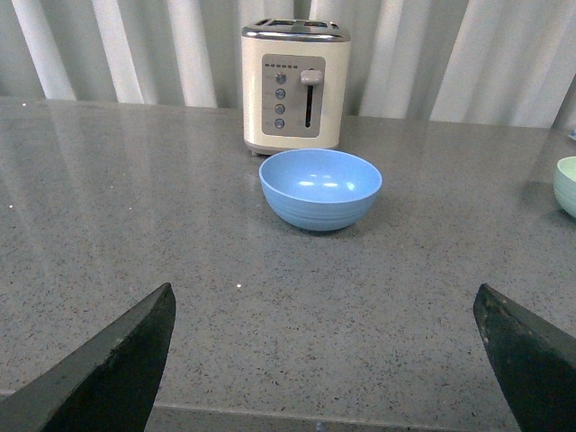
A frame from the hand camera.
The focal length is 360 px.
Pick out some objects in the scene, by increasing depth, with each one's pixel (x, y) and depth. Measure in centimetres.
1. light green cup: [564, 183]; 42.6 cm
2. blue bowl: [310, 189]; 45.2 cm
3. cream toaster: [294, 72]; 47.9 cm
4. white curtain: [508, 62]; 71.5 cm

